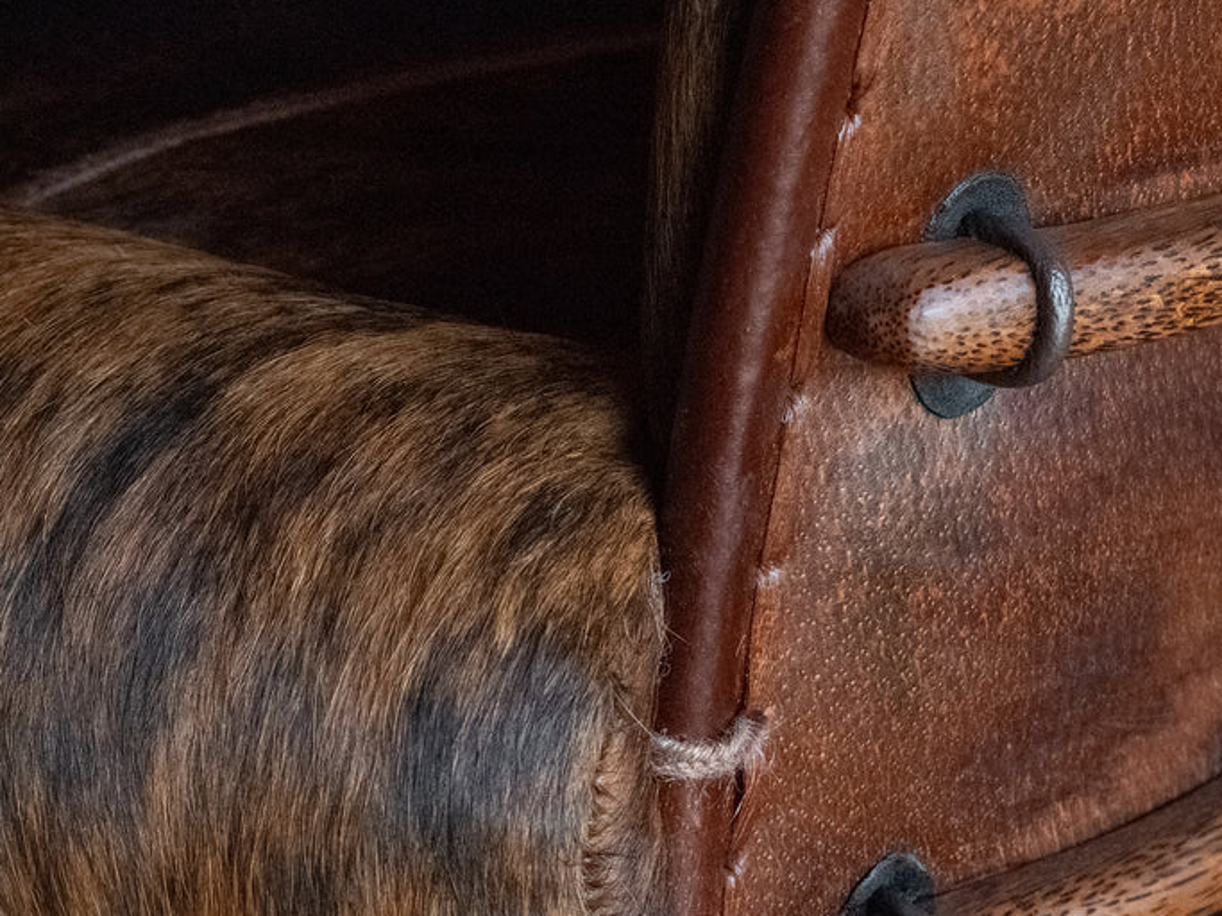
Compute the real length of the metal ring loop seen at 1036,253. Answer in cm. Digits only.
5.0

